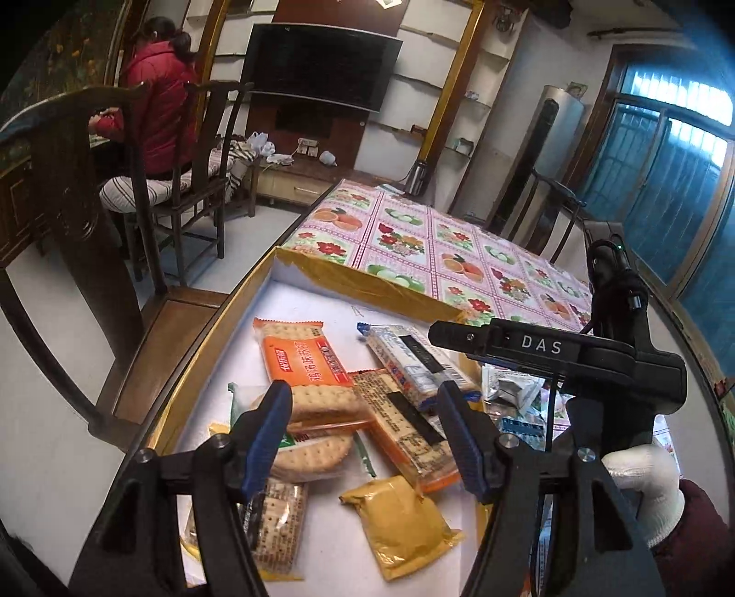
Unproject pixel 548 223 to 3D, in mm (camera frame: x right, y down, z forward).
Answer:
(1116, -527, 1396)

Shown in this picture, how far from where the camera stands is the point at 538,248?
1476 mm

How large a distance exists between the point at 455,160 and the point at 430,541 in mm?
2448

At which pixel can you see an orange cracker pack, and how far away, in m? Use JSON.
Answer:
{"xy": [303, 363], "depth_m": 0.202}

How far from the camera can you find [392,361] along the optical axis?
23.5 cm

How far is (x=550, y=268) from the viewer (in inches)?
26.00

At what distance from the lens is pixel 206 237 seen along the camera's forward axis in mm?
1438

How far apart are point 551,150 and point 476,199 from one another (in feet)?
2.69

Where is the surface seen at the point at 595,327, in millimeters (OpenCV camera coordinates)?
(123, 9, 114)

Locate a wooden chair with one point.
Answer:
(83, 221)

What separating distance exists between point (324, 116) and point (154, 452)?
99.39 inches

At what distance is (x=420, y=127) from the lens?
193.6cm

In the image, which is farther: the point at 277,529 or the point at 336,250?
the point at 336,250

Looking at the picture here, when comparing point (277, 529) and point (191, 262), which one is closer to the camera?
point (277, 529)

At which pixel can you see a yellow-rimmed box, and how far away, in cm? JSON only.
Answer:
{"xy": [368, 280], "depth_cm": 30.8}

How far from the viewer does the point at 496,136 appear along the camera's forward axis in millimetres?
1803

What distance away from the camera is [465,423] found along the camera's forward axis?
0.283 ft

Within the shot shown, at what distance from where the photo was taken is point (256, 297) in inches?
10.68

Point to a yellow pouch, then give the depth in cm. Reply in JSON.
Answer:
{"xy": [400, 528], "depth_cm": 14.0}

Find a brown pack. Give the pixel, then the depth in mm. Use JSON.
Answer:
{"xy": [404, 432], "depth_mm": 181}

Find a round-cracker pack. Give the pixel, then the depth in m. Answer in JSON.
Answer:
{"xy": [313, 453], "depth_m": 0.157}

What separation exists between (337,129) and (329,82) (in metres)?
0.44
